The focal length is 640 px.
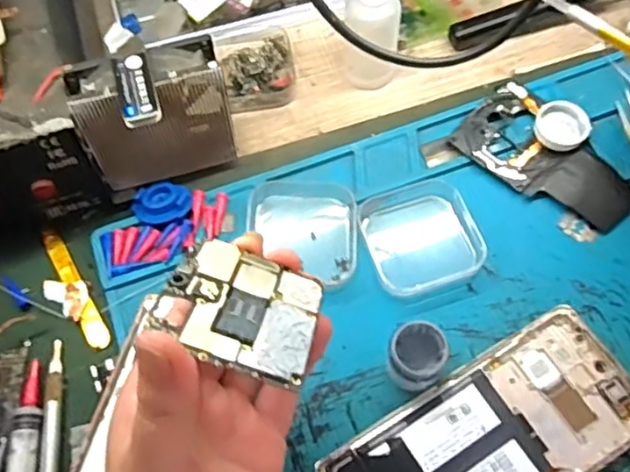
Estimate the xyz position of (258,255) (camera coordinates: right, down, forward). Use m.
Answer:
(-0.024, 0.008, 0.267)

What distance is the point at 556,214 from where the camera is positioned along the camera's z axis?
1.246 feet

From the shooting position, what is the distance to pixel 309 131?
1.383 feet

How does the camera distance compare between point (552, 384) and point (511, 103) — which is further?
point (511, 103)

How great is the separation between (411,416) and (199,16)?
0.318 metres

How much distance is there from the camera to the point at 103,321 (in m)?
0.358

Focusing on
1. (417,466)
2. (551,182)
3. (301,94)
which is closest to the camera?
(417,466)

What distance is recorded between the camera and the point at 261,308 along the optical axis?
24.0cm

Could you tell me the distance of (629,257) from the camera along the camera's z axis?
0.366m

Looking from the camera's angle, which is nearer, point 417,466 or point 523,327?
point 417,466

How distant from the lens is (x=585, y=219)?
14.75 inches

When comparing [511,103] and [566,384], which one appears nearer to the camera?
[566,384]

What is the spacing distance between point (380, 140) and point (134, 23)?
201 mm

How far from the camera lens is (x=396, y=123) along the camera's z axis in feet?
1.375

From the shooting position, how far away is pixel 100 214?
0.391 meters

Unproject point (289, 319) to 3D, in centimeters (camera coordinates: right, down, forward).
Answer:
(-1.0, 3.1, 23.9)

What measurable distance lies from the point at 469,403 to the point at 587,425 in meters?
0.061

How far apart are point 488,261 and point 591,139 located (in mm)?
110

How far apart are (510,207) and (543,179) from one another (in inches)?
1.08

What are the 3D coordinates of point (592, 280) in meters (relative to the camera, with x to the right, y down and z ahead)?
(0.158, 0.025, 0.361)

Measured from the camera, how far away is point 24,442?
32.3 centimetres

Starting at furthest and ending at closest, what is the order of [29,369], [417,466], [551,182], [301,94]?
[301,94]
[551,182]
[29,369]
[417,466]

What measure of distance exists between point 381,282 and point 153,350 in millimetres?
185
